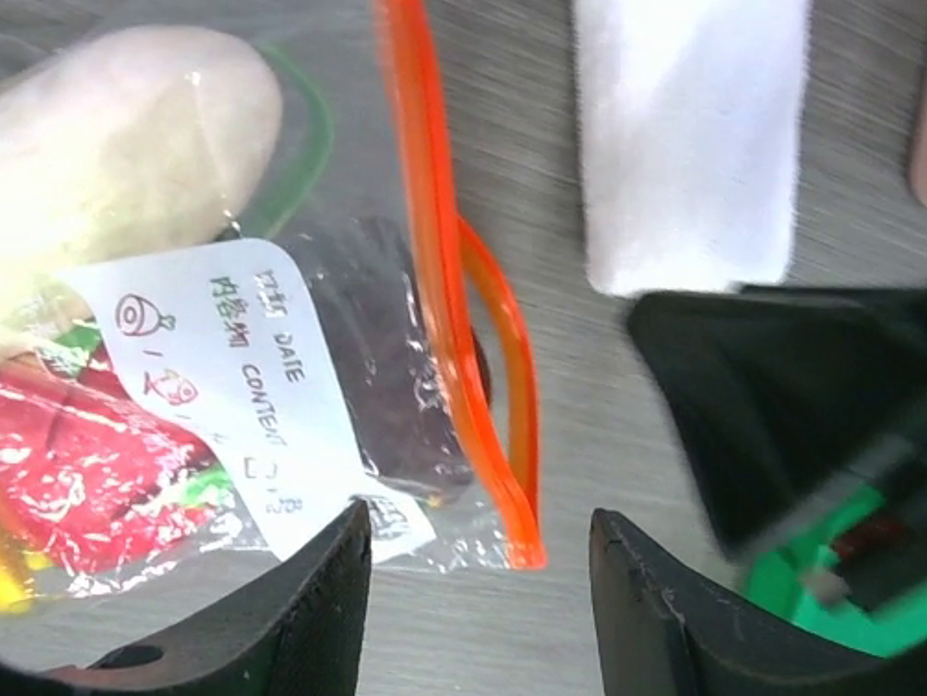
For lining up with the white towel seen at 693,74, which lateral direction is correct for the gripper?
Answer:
right
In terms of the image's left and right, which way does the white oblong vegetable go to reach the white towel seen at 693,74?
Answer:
right
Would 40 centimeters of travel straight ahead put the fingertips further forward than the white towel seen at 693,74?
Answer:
yes
